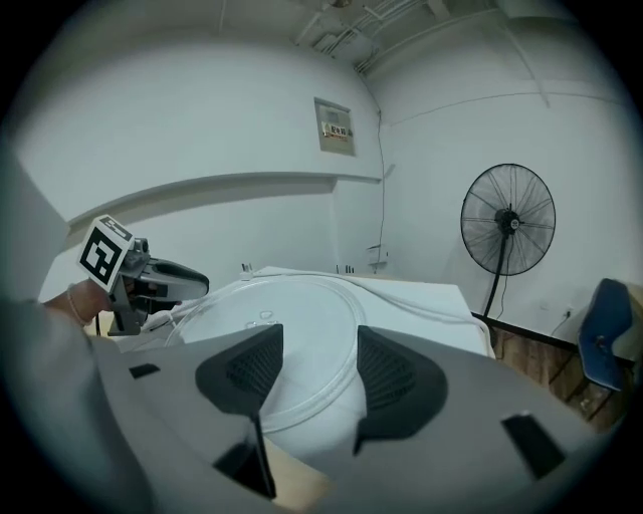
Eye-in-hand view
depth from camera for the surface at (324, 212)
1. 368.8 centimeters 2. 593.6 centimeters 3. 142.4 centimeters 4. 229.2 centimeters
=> 3
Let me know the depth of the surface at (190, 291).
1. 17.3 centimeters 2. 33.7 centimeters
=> 1
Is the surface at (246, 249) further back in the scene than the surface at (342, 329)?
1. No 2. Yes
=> 2
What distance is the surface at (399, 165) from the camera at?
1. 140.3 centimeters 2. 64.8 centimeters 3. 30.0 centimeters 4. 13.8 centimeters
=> 1
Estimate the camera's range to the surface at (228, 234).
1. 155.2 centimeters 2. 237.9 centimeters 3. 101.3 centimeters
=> 3
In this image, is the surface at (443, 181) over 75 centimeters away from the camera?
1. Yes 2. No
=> 1
